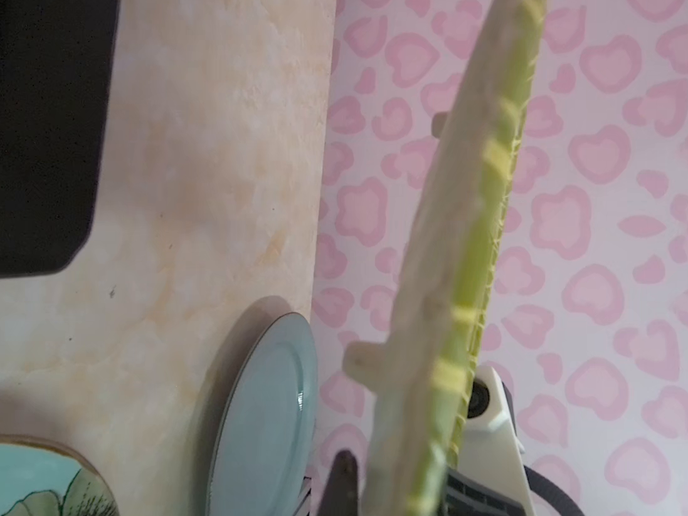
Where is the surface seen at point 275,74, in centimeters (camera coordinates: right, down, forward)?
(-6.3, -16.1, 39.2)

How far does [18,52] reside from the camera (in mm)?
142

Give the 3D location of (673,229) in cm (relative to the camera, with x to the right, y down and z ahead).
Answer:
(41.0, -3.4, 49.6)

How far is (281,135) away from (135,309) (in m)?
0.22

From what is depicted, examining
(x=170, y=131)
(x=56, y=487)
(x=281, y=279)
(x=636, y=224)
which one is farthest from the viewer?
(x=636, y=224)

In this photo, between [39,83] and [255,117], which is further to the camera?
[255,117]

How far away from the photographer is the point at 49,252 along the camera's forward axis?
133 mm

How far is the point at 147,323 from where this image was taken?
0.26 m

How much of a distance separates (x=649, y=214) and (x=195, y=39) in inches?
21.17

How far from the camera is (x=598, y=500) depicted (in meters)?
0.52

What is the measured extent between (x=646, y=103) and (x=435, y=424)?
1.990 feet

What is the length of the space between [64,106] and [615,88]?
59.6 centimetres

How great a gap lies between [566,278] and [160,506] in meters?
0.49

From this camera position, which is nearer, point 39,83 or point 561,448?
point 39,83

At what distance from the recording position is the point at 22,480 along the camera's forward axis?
179 millimetres

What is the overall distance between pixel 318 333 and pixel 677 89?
21.85 inches

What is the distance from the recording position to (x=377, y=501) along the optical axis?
0.225ft

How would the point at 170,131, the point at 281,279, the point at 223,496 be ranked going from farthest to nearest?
the point at 281,279, the point at 223,496, the point at 170,131

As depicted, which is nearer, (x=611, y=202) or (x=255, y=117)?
(x=255, y=117)

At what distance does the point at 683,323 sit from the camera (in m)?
0.49

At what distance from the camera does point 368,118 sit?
59.2 centimetres

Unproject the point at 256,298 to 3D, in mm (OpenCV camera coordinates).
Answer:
(-78, 33, 389)

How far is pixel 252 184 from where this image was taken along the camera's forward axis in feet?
1.20
